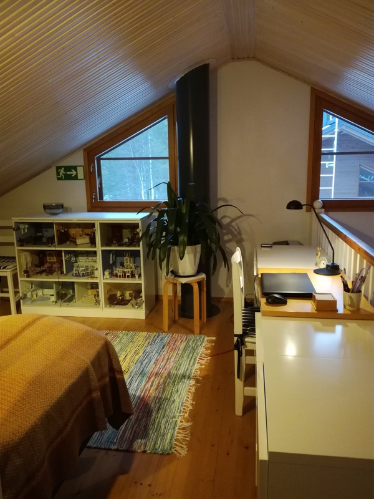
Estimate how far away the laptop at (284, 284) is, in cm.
199.2
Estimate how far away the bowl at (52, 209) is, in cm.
392.9
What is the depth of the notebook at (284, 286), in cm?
199.2
